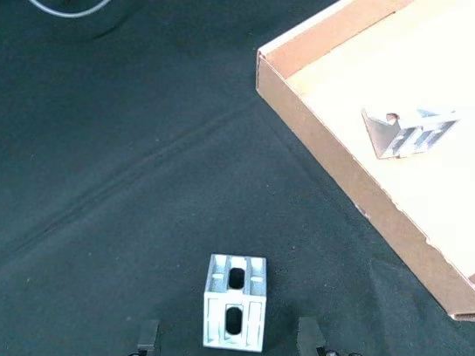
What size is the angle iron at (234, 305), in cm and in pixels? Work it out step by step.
Real span ≈ 5.5 cm
Edge pixels: (232, 349), (237, 256)
Apparent span = √((237 − 232)² + (349 − 256)²) = 93 px
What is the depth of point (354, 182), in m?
0.21
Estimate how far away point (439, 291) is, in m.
0.19
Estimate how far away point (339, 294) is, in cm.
20.9
